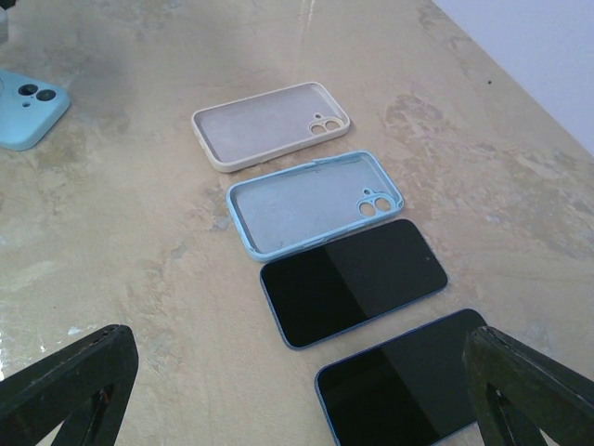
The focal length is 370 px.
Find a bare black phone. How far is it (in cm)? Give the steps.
Pixel: (329, 288)
Endpoints: (337, 239), (370, 319)
Size in pixels = sqrt((370 - 337)^2 + (319 - 239)^2) = 87 px
Actual size ≈ 6.9 cm
Depth = focal length * actual size / size in pixels = 370 * 6.9 / 87 = 29.3 cm
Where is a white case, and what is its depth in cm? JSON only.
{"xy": [242, 134], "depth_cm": 35.8}
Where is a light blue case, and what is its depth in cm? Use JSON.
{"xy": [288, 211], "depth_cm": 31.8}
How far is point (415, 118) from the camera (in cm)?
41.0
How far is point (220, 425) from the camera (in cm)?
23.4
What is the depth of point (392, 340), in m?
0.270
